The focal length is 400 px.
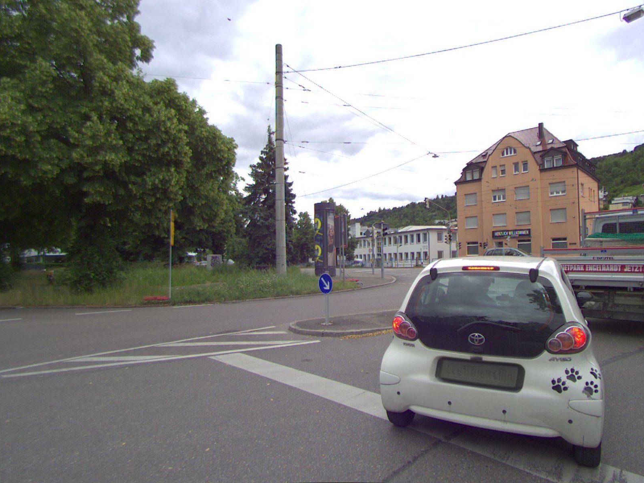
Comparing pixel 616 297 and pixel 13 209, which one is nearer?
pixel 616 297

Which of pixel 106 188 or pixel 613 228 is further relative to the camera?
pixel 106 188

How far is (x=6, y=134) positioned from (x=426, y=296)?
50.9 feet

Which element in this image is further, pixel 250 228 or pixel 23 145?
pixel 250 228

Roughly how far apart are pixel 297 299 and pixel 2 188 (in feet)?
44.6

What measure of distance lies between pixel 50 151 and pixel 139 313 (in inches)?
290

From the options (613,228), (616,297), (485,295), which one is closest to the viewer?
(485,295)

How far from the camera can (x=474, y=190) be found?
54.7 meters

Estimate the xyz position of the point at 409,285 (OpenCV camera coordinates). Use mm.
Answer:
(749, 362, 3345)

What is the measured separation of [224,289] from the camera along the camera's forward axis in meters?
16.4

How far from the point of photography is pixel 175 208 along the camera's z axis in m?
19.3

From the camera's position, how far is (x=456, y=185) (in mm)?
56787

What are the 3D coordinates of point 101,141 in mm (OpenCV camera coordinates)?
(-7826, -3439, 14577)

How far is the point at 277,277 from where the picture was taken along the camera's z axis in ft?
64.0

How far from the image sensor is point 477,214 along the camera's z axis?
179 feet

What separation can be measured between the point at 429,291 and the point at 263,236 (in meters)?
28.1

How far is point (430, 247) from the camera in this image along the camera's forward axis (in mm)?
70327

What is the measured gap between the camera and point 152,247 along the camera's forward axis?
121ft

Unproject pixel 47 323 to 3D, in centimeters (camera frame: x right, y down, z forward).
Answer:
(-641, 185, 963)

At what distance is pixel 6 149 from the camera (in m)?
13.5

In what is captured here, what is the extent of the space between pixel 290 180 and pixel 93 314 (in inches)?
920

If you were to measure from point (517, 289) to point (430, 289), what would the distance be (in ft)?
3.65

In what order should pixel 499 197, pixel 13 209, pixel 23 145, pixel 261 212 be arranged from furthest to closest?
pixel 499 197 > pixel 261 212 > pixel 13 209 > pixel 23 145
